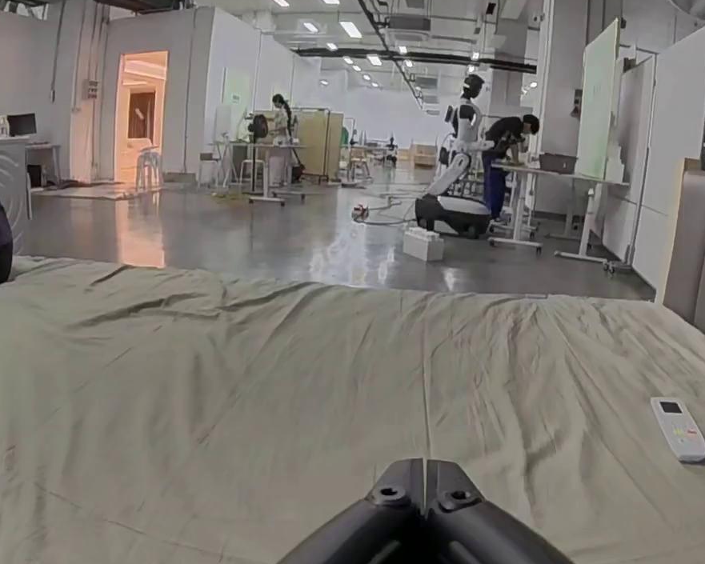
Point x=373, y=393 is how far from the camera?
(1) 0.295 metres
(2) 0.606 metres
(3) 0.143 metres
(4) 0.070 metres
(2) 0.606 metres

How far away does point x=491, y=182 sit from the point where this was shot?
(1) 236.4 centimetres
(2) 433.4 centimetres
(2) 433.4 centimetres

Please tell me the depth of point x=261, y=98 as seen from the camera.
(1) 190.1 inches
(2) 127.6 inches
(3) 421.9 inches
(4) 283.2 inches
(4) 283.2 inches

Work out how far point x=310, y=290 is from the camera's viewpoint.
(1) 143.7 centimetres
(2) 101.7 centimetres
(2) 101.7 centimetres

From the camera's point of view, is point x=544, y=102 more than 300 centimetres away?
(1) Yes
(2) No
(1) Yes

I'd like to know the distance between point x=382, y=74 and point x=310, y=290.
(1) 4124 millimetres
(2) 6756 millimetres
(2) 6756 millimetres

